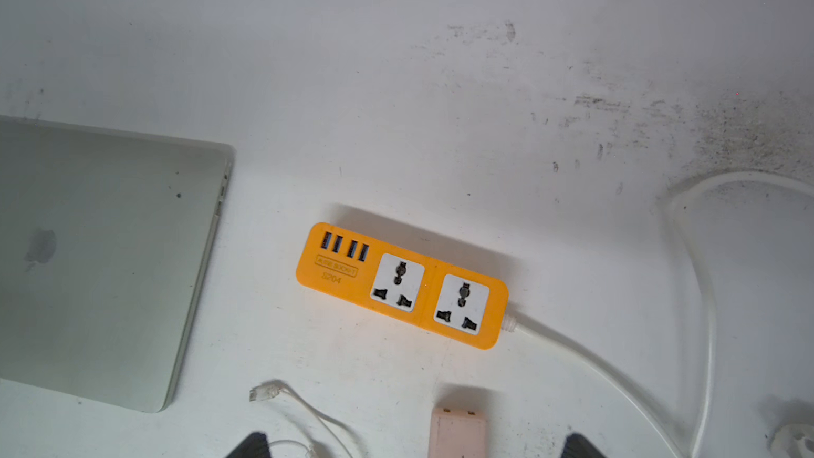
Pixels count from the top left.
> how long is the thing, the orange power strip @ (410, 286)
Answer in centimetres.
around 15.6 centimetres
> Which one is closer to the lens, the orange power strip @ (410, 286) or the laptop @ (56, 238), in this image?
the orange power strip
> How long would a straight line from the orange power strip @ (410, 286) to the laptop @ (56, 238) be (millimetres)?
around 315 millimetres
